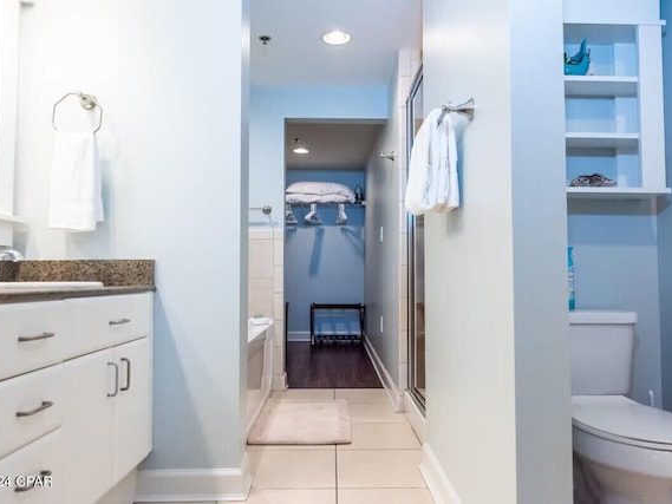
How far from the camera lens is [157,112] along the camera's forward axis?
1656mm

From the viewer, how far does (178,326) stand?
1.62 m

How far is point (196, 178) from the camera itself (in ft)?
5.39

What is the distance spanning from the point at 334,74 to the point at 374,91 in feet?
1.38

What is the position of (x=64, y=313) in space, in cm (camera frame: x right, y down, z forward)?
(-74, 17, 112)

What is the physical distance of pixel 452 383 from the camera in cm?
147

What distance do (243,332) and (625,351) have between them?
1555mm

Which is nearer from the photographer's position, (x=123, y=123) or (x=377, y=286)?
(x=123, y=123)

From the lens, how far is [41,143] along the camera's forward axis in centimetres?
167

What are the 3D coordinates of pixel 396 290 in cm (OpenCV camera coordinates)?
(43, 28, 289)

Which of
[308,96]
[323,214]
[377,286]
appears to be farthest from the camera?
[323,214]

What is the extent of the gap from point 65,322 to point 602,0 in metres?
2.32

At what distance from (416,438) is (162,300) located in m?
1.52

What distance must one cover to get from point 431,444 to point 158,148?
1681mm

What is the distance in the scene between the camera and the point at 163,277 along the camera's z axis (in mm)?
1627

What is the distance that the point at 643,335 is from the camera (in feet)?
5.78

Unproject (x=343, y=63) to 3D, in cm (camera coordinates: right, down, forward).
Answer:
(5, -137, 296)

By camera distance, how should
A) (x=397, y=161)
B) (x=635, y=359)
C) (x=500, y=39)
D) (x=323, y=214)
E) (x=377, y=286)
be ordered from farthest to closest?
1. (x=323, y=214)
2. (x=377, y=286)
3. (x=397, y=161)
4. (x=635, y=359)
5. (x=500, y=39)

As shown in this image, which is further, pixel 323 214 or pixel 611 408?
pixel 323 214

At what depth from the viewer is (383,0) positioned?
226cm

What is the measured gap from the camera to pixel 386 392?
3094 mm

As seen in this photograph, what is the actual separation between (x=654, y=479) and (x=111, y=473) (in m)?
1.64
